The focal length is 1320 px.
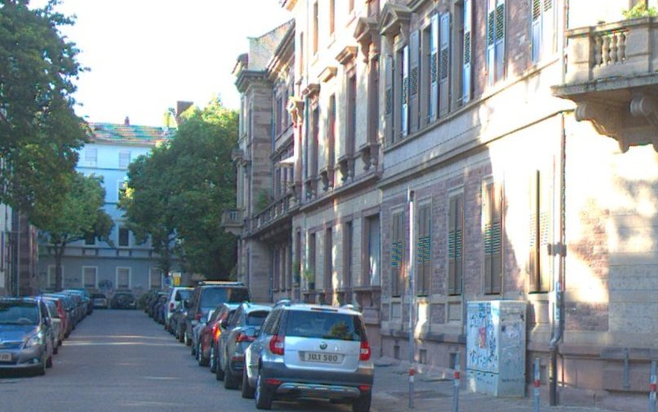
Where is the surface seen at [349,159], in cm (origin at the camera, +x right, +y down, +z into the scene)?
(65, -133, 4037)

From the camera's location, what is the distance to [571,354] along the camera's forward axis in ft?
68.8

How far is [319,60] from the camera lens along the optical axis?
46.7 meters

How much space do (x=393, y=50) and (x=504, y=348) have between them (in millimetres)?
13389

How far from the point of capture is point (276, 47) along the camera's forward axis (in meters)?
64.9

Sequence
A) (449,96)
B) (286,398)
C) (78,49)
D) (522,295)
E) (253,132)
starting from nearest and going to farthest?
1. (286,398)
2. (522,295)
3. (449,96)
4. (78,49)
5. (253,132)

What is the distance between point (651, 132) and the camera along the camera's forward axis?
19873 mm

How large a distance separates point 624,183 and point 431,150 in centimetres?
1003

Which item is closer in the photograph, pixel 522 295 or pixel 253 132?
pixel 522 295

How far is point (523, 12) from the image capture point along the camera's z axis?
24.1m

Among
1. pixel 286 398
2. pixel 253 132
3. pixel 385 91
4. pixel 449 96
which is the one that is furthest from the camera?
pixel 253 132

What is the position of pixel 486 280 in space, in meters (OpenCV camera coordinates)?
(3.09, 1.39, 25.70)

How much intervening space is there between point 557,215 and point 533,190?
4.78ft

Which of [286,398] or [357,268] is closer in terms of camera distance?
[286,398]

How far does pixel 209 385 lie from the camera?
21549 millimetres

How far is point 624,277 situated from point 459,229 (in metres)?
8.06

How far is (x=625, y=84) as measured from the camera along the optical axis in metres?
20.0

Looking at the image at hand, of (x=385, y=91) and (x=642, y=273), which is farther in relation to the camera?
(x=385, y=91)

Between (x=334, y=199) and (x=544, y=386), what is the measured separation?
21.7 meters

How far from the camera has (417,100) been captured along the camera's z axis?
104 feet

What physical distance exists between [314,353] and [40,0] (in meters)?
21.2

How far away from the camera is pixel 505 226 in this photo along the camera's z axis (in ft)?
80.5

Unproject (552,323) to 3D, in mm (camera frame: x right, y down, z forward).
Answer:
(3713, 1856, 21765)
